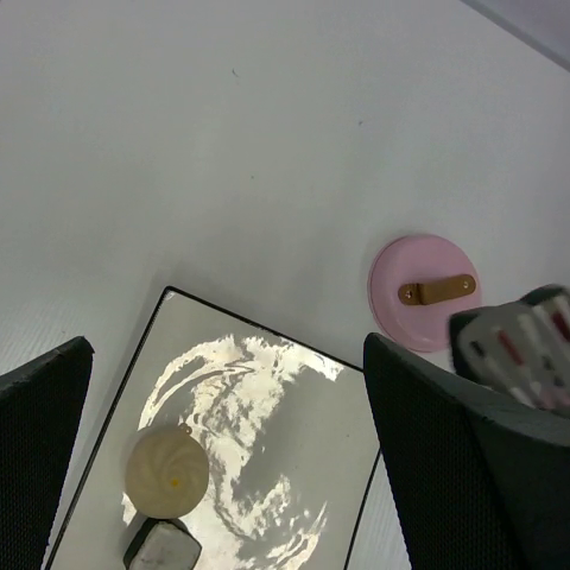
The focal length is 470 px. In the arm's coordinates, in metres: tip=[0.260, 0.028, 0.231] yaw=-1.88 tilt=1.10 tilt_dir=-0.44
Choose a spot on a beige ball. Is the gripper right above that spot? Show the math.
Beige ball: at (166, 468)
Going straight down, the gripper lands at: (153, 368)
Offset right in the image ≈ 0.008 m
Offset up in the image ≈ -0.067 m
Image right, in the arm's axes = (cos(yaw), sin(yaw)) = (cos(-1.88), sin(-1.88)) = (-0.304, -0.953)
Image up, in the arm's axes = (-sin(yaw), cos(yaw)) = (0.953, -0.304)
Move = offset right × image right + offset up × image up = 0.008 × (-0.304, -0.953) + (-0.067) × (0.953, -0.304) = (-0.066, 0.013) m
Target = tip + move = (0.260, 0.028) + (-0.066, 0.013) = (0.194, 0.041) m
Distance to move = √((-0.066)² + 0.013²) = 0.067 m
Lined up (within 0.02 m)? 0.067 ≥ 0.02, so no
